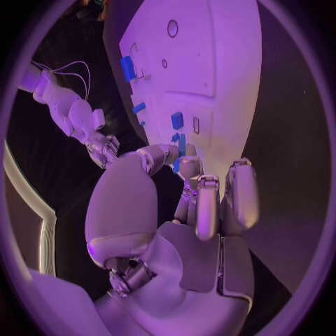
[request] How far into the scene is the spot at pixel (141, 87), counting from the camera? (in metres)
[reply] 0.232 m.
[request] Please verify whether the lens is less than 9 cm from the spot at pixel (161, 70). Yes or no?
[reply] No.
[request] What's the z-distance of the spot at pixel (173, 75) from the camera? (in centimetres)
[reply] 13.0 cm.
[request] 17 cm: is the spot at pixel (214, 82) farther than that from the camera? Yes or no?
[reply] No.
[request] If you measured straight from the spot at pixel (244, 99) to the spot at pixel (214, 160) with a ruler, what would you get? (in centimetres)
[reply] 10.2 cm.
